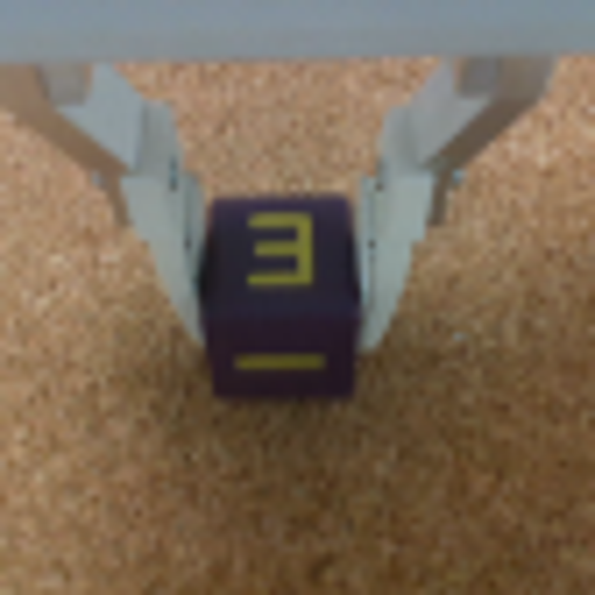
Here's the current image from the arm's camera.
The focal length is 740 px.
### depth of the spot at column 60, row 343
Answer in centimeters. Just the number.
20.9

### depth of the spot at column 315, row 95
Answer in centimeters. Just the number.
26.0

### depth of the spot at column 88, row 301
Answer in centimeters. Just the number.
21.7

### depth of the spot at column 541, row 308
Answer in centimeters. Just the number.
21.0

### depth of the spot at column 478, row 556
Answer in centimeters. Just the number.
17.4

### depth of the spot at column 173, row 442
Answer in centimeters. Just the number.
19.2

